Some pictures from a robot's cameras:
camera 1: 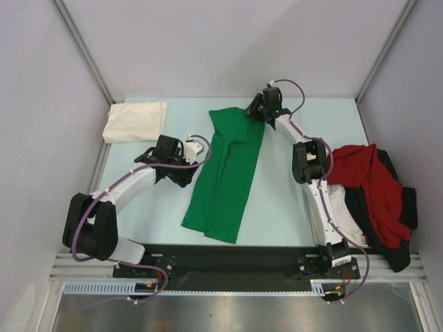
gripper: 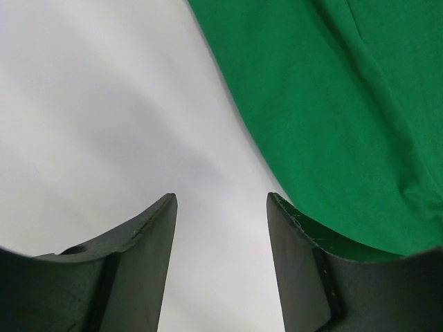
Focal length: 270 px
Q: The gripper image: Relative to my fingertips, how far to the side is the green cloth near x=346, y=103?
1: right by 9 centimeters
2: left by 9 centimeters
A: 1
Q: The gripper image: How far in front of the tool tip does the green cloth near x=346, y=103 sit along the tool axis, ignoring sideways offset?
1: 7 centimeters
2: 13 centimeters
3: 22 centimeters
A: 1
